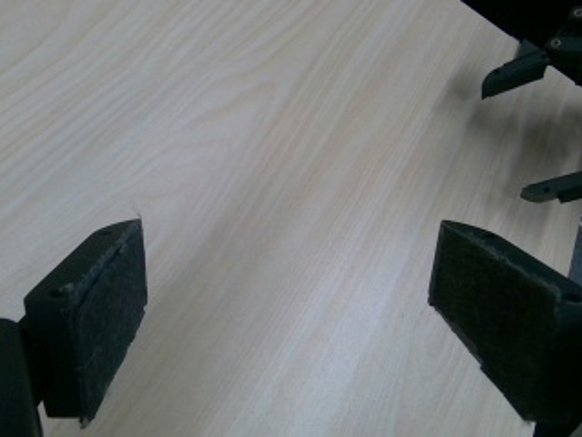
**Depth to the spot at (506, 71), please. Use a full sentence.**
The spot at (506, 71) sits 0.282 metres from the camera.

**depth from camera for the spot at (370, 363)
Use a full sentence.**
The range from the camera to the spot at (370, 363) is 0.212 metres.

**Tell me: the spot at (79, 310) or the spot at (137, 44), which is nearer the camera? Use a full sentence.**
Of the spot at (79, 310) and the spot at (137, 44), the camera is closer to the spot at (79, 310).

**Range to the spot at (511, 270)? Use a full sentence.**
The distance from the camera to the spot at (511, 270) comes out to 0.076 metres.

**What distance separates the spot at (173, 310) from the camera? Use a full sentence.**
Relative to the camera, the spot at (173, 310) sits at a depth of 0.186 metres.

